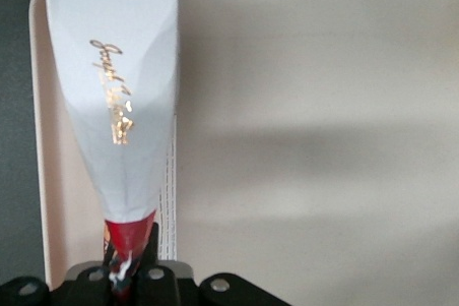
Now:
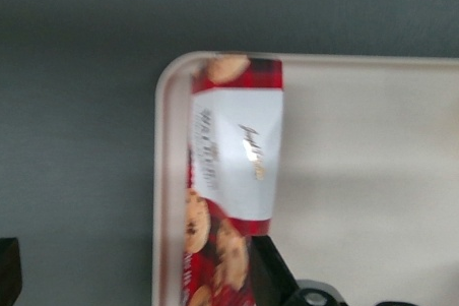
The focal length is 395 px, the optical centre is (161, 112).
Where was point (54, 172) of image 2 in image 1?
out of view
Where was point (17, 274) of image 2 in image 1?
on the gripper
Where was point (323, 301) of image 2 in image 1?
on the gripper
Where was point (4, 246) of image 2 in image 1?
on the gripper
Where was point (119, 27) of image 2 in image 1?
out of view
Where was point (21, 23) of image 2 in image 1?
out of view
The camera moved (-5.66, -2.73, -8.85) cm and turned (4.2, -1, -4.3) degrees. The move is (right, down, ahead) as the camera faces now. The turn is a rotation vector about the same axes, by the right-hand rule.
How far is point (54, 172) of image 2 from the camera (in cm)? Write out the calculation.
In image 1: out of view, so can't triangulate
Estimated depth ≈ 30.1 cm
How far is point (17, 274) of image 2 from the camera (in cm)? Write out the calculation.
In image 1: it moves with the camera, so can't triangulate
Estimated depth ≈ 14.7 cm
